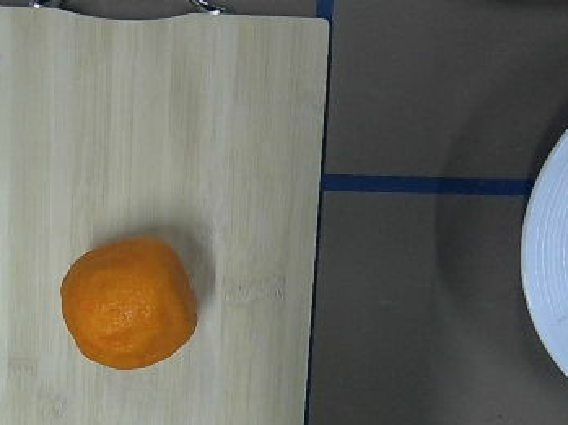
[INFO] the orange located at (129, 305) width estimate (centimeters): 7
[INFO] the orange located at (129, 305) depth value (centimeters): 40
